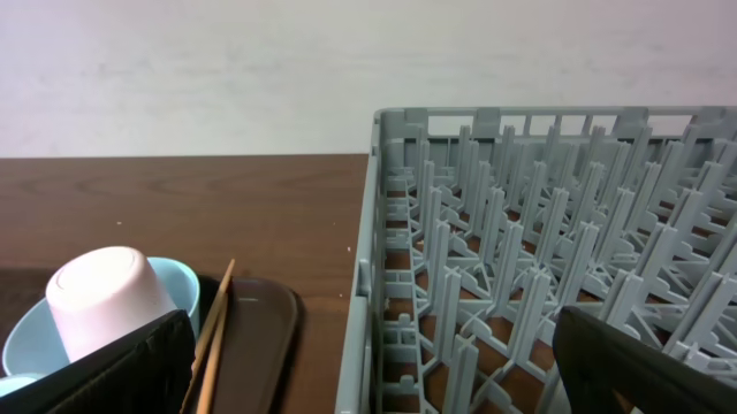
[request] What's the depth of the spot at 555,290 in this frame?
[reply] 316 mm
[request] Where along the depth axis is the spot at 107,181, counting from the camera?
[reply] 559 mm
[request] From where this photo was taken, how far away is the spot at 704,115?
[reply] 436 mm
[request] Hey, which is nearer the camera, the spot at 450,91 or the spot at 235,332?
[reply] the spot at 235,332
